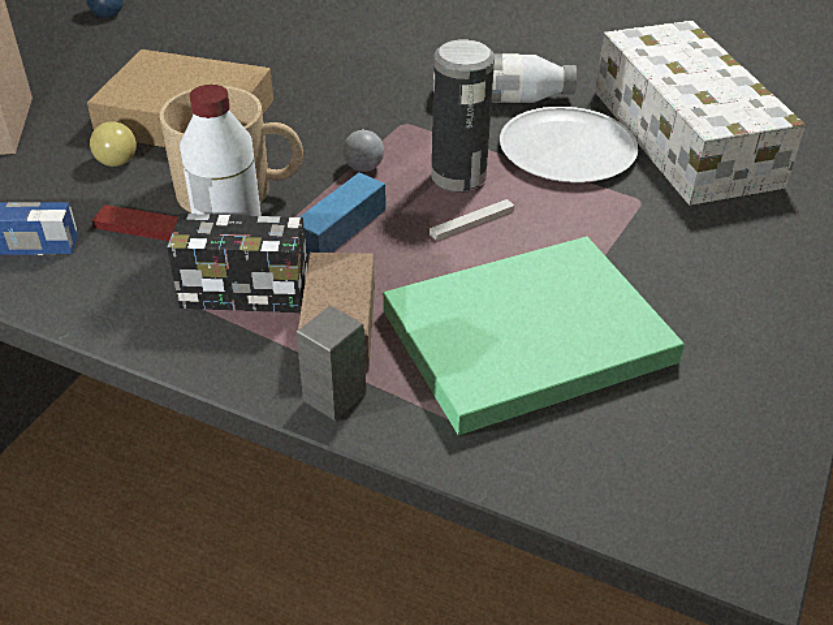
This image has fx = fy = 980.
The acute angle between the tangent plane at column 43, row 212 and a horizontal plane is 1°.
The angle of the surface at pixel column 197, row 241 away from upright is 88°.
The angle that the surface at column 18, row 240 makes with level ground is 90°.
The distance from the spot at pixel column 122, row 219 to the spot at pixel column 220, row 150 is 15.4 centimetres.
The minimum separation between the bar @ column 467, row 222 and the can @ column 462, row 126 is 3.1 centimetres.
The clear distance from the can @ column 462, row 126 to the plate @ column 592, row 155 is 2.8 centimetres.
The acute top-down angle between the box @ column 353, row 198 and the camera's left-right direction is 54°.
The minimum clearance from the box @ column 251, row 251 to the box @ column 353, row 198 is 2.3 centimetres.
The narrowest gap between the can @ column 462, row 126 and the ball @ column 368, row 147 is 4.7 centimetres.
